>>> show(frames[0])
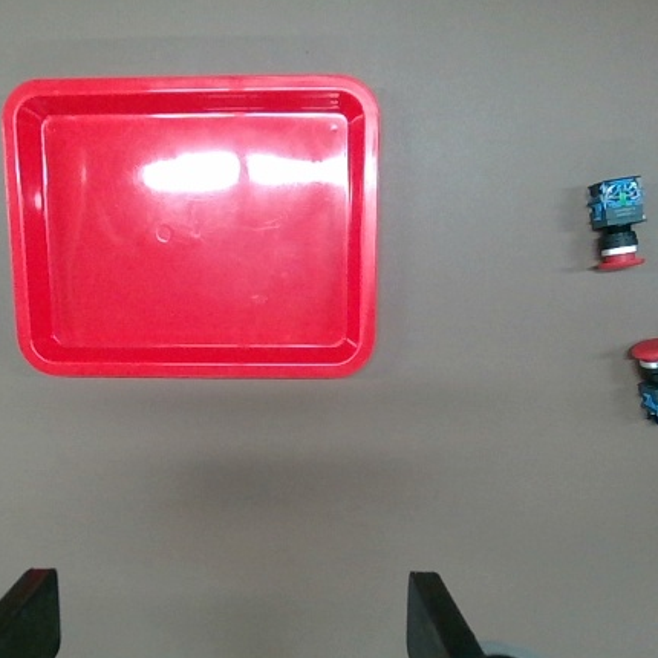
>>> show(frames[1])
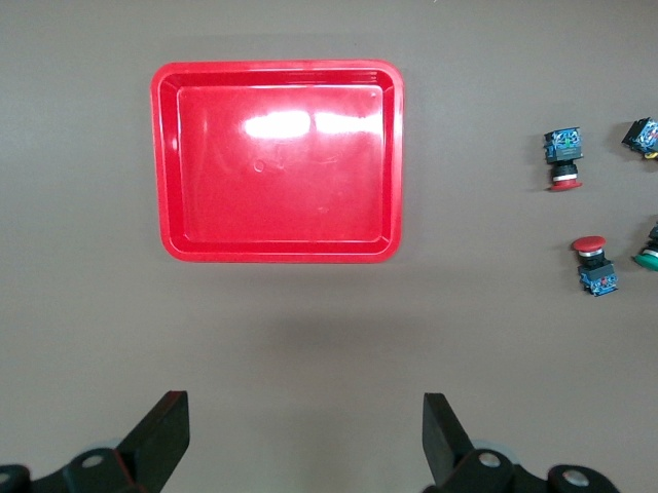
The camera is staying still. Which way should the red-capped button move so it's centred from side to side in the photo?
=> left
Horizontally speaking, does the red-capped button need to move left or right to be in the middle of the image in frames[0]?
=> left
